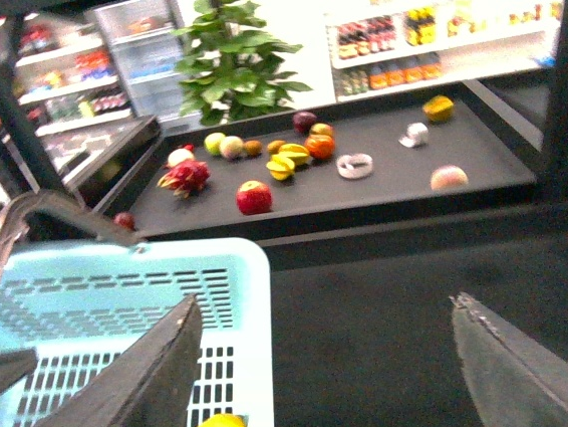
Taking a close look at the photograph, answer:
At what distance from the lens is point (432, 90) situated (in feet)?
4.63

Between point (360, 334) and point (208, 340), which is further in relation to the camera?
point (360, 334)

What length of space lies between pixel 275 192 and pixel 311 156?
20.4 centimetres

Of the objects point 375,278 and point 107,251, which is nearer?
point 107,251

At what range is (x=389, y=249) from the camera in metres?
0.79

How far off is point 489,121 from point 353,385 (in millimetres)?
942

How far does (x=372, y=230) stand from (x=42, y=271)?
56.7 cm

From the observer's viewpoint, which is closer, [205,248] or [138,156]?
[205,248]

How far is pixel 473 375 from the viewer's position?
89 mm

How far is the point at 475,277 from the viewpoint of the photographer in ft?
2.33

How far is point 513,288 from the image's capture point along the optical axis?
0.67 metres

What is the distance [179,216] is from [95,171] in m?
0.28

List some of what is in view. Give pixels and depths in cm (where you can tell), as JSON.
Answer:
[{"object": "dark shelf", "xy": [387, 194]}, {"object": "red apple", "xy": [254, 197], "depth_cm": 101.0}, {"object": "peach", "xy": [449, 177], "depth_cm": 92.5}, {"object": "dragon fruit", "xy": [184, 177], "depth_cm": 116.1}]

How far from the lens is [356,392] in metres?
0.58

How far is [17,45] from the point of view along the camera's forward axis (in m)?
0.79

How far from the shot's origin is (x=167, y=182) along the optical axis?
1.16m

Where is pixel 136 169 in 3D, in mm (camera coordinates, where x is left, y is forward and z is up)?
(474, 1290, 142)

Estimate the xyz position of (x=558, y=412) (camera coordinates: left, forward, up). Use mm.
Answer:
(-45, 64, -33)
